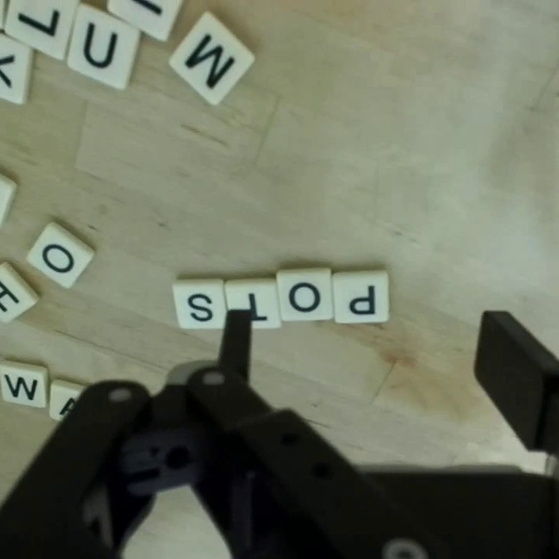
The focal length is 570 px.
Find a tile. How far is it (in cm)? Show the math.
Position in the image: (211, 60)
Edges: (186, 37), (237, 82)
Size in the image = sqrt((237 - 186)**2 + (82 - 37)**2) = 68 px
Actual size ~ 1.9 cm
Depth = focal length * actual size / size in the image = 570 * 1.9 / 68 = 15.9 cm
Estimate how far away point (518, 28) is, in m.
0.154
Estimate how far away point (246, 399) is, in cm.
11.4
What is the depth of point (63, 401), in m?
0.236
